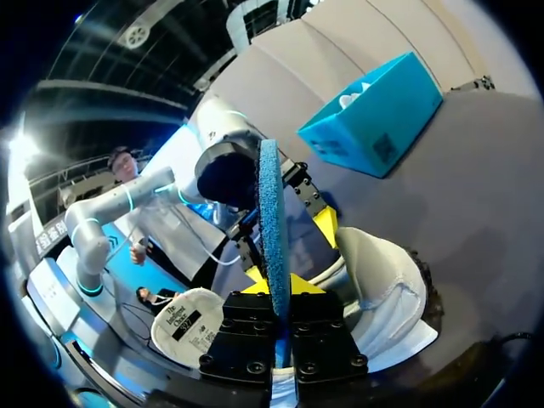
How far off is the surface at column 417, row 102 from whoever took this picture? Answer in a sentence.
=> The surface at column 417, row 102 sits about 24.0 centimeters away.
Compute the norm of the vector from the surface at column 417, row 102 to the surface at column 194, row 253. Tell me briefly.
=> Somewhere around 115.0 centimeters.
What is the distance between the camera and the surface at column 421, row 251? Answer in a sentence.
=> I'd estimate 15.0 centimeters.
